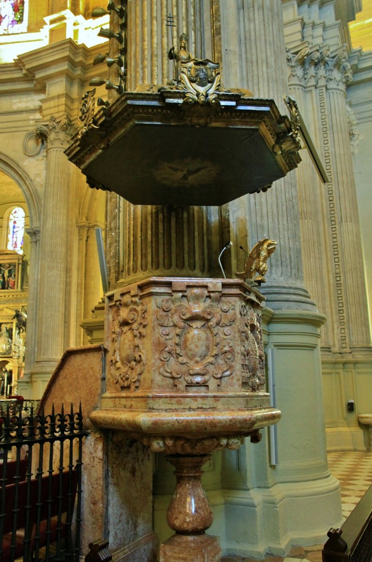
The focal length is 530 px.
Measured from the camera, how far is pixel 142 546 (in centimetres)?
381

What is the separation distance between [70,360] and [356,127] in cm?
1233

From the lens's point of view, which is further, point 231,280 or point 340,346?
point 340,346

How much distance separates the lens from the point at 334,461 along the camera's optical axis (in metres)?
8.61

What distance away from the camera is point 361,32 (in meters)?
16.3

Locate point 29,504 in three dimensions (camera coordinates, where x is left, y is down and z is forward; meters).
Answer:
(0.90, 1.29, 3.06)

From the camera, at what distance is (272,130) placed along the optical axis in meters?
3.81

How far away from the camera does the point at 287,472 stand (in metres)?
4.47

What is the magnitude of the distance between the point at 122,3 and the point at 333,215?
24.6 feet

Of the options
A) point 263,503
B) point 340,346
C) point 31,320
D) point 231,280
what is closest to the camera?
point 231,280

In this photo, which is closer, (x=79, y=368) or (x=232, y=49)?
(x=79, y=368)

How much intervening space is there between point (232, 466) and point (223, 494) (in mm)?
225

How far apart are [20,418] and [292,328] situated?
260 cm

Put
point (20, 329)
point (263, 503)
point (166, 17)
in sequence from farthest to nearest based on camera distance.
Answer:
1. point (20, 329)
2. point (166, 17)
3. point (263, 503)

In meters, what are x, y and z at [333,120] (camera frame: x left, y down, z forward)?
(-3.30, -3.60, 11.91)

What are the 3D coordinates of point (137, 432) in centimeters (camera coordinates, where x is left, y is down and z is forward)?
(29, 90, 315)

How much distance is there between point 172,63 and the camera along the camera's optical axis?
4867mm

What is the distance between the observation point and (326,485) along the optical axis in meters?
4.53

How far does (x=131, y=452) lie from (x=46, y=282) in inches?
398

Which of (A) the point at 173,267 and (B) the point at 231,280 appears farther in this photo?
(A) the point at 173,267

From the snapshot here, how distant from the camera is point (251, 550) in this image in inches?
156

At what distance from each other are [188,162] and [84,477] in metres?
2.43

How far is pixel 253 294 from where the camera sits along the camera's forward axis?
3.58m
